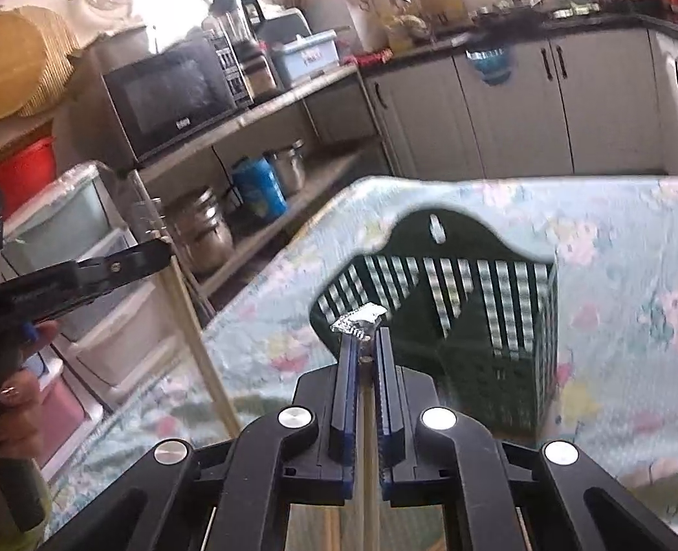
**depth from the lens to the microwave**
roughly 940 mm

